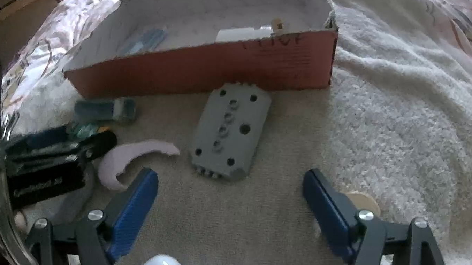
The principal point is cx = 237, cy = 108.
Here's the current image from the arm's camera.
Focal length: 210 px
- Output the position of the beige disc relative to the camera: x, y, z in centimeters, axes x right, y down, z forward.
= (7.6, 4.9, 9.5)
